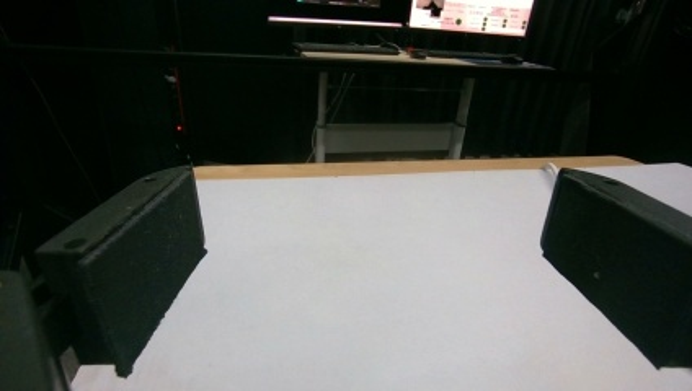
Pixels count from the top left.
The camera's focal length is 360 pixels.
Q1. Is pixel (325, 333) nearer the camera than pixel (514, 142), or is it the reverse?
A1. pixel (325, 333)

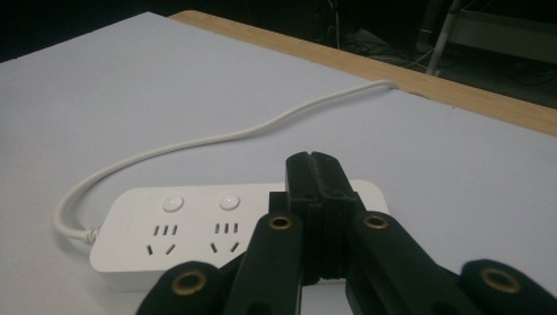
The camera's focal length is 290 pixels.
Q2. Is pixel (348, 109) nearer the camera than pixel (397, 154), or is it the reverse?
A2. pixel (397, 154)

